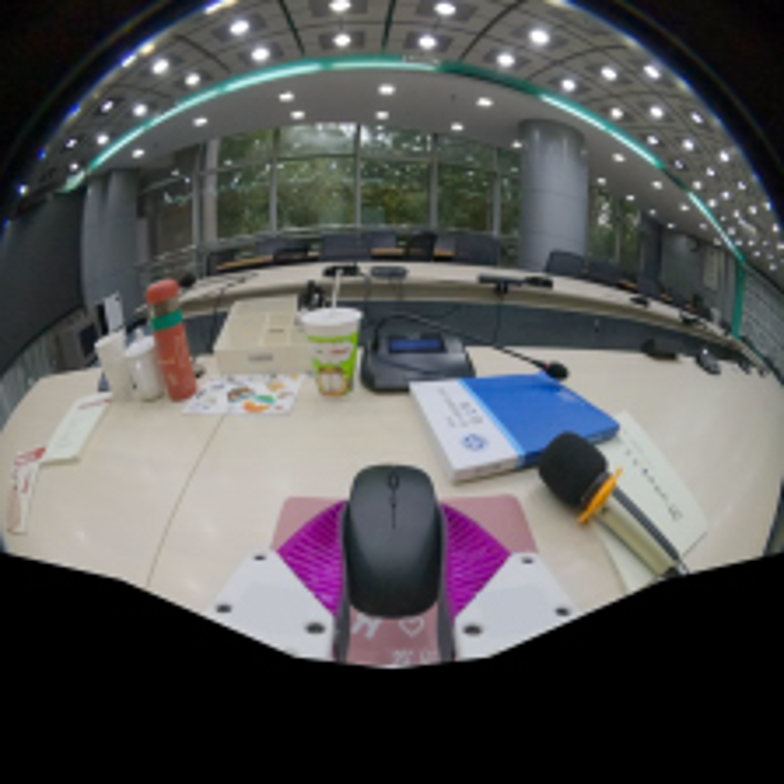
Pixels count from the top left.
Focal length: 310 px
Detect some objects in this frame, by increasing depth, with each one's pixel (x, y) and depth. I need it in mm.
- pink mouse pad: [372, 642]; 177 mm
- black conference microphone: [575, 470]; 269 mm
- red bottle: [162, 299]; 392 mm
- blue and white book: [477, 425]; 397 mm
- white bottle: [141, 355]; 418 mm
- green and white cup: [334, 334]; 431 mm
- black conference microphone: [551, 369]; 496 mm
- sticker sheet: [264, 393]; 505 mm
- beige storage box: [257, 334]; 583 mm
- black chair: [288, 253]; 2508 mm
- black chair: [334, 246]; 2585 mm
- black chair: [421, 246]; 2729 mm
- black chair: [561, 264]; 2925 mm
- black chair: [470, 250]; 3130 mm
- black chair: [596, 271]; 3367 mm
- black chair: [218, 260]; 3845 mm
- black chair: [376, 239]; 4155 mm

